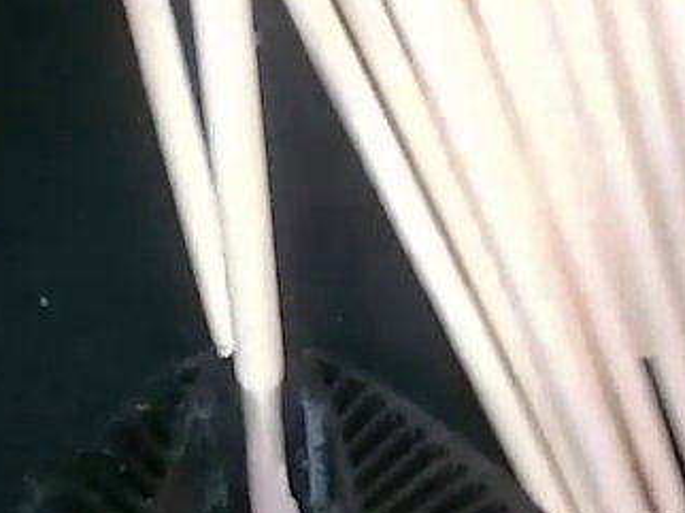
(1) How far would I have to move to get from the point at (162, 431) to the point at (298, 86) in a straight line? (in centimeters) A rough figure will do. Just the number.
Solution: 5
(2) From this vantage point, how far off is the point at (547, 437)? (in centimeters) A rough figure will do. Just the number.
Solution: 16
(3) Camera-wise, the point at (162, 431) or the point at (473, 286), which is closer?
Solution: point at (162, 431)
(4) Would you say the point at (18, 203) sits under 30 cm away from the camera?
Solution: yep
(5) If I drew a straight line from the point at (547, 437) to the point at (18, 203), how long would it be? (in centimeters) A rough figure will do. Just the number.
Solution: 9
